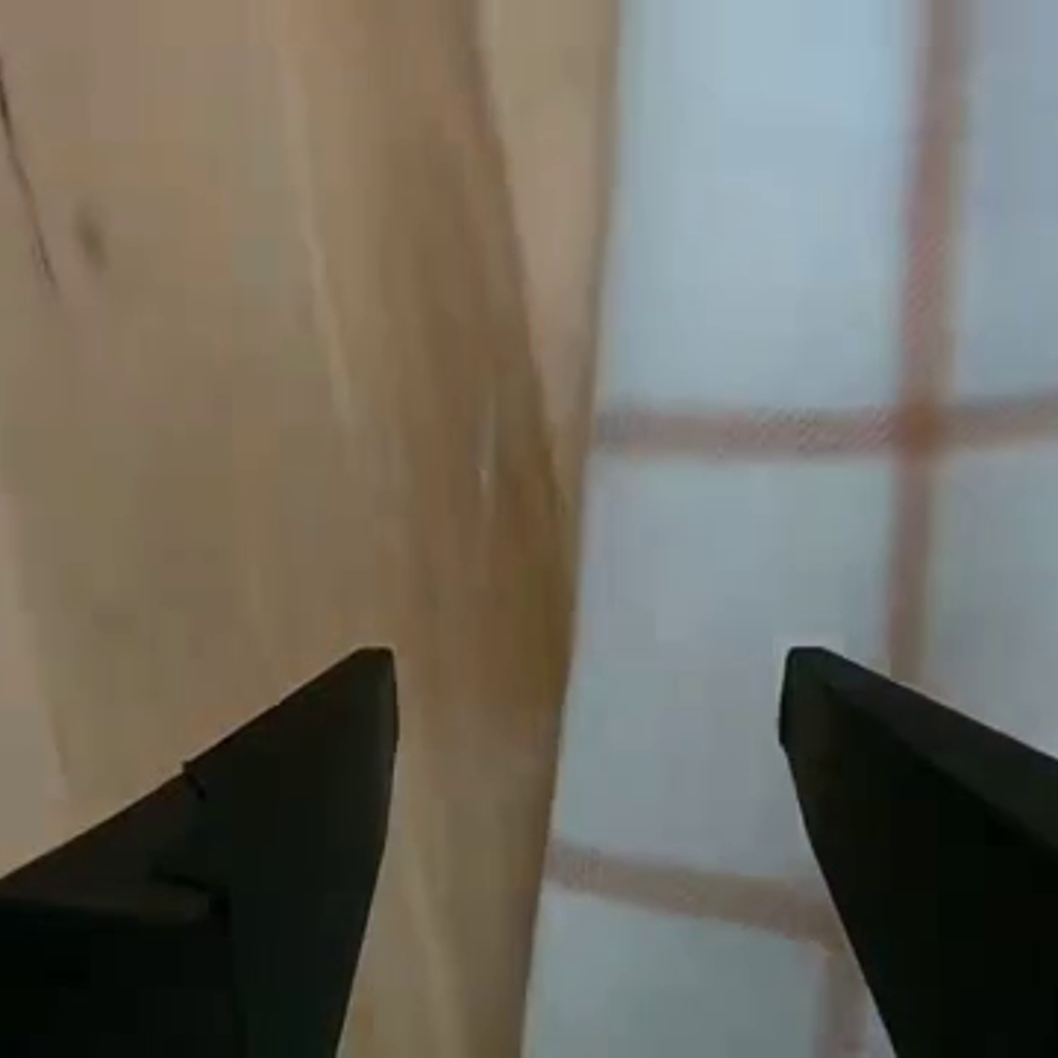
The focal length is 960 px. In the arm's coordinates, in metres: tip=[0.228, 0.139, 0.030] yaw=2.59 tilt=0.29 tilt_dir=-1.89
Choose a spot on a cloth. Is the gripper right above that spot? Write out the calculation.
Cloth: pixel (1027, 430)
Spot straight below the gripper: (595, 627)
Error right in the image ~ 0.066 m
Error up in the image ~ 0.031 m
Image right, in the arm's axes = (cos(yaw), sin(yaw)) = (cos(2.59), sin(2.59)) = (-0.852, 0.524)
Image up, in the arm's axes = (-sin(yaw), cos(yaw)) = (-0.524, -0.852)
Move = error right * image right + error up * image up = 0.066 * (-0.852, 0.524) + 0.031 * (-0.524, -0.852) = (-0.072, 0.008) m
Goal = tip + move = (0.228, 0.139) + (-0.072, 0.008) = (0.156, 0.147) m
Length of the move = sqrt((-0.072)**2 + 0.008**2) = 0.072 m
Lined up (within 0.02 m)? 0.072 >= 0.02, so no
